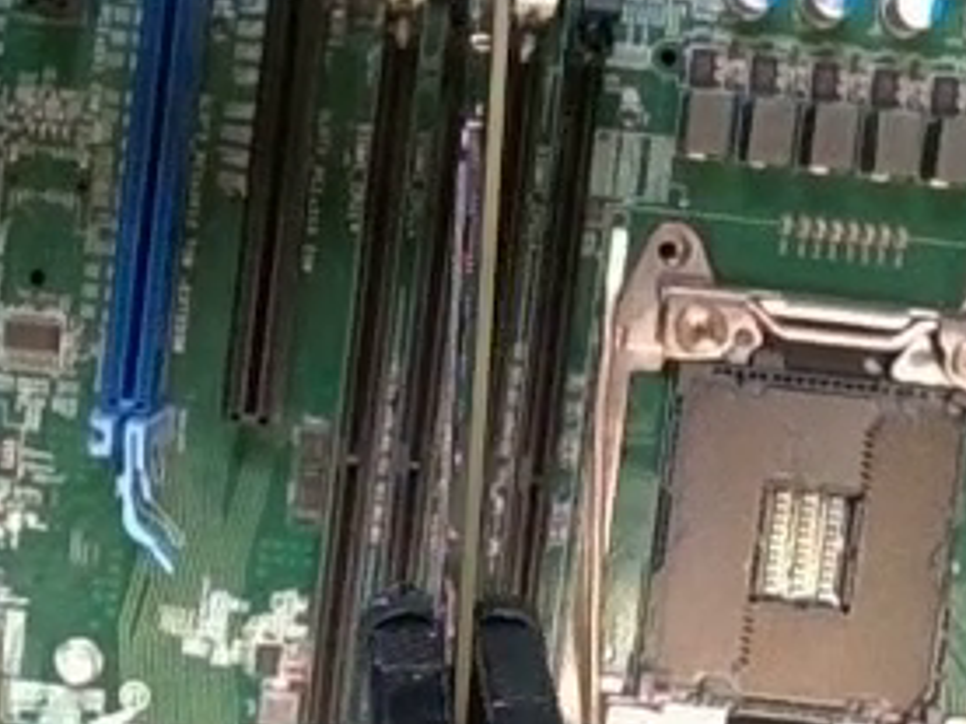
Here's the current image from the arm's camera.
If the motherboard near (29, 250) were picked up and set down at the empty socket, it would have traveled across the image to the right.
the on-screen vertical direction for getting the empty socket to the motherboard near (29, 250) is up
